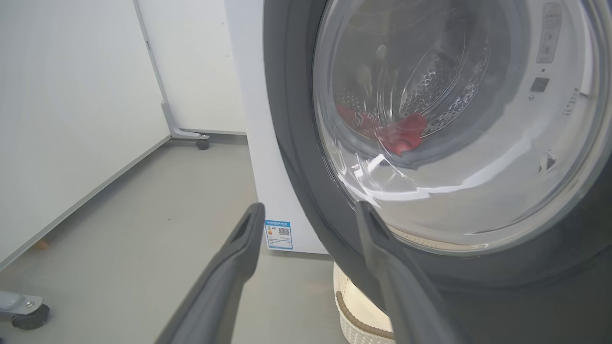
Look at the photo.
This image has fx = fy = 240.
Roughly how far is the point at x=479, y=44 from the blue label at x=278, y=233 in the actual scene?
Around 0.528 meters.

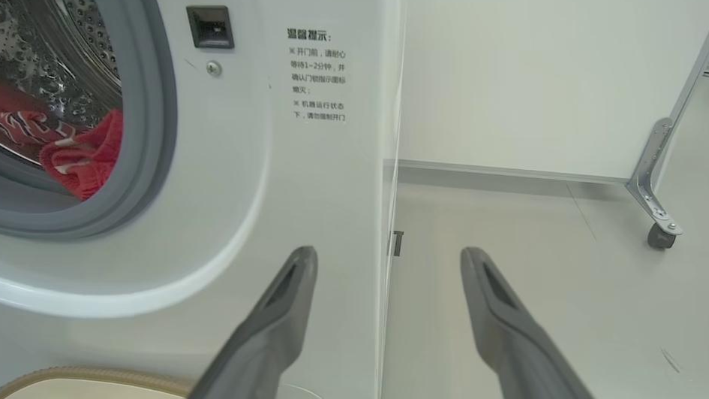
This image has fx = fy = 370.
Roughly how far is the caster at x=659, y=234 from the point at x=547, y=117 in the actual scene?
Around 0.334 meters.

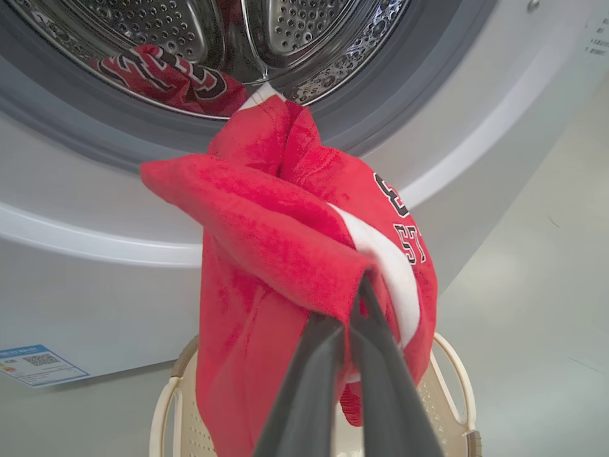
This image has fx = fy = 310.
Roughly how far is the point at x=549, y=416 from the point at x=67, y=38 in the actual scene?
Around 0.675 meters.

